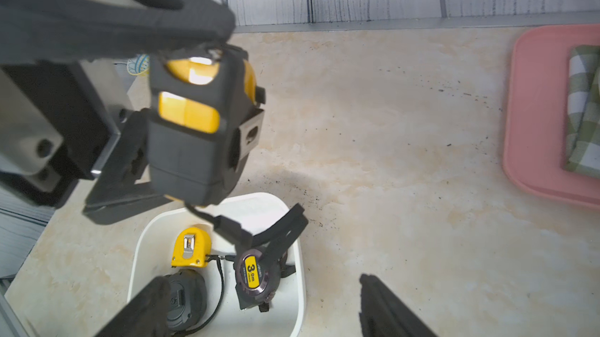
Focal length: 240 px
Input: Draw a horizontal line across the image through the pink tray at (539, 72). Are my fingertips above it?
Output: no
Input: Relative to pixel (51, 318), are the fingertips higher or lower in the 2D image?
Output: higher
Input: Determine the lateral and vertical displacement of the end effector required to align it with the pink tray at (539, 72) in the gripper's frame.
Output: right by 33.9 centimeters; up by 3.0 centimeters
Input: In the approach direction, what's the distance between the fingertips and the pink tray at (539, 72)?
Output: about 24.6 centimeters
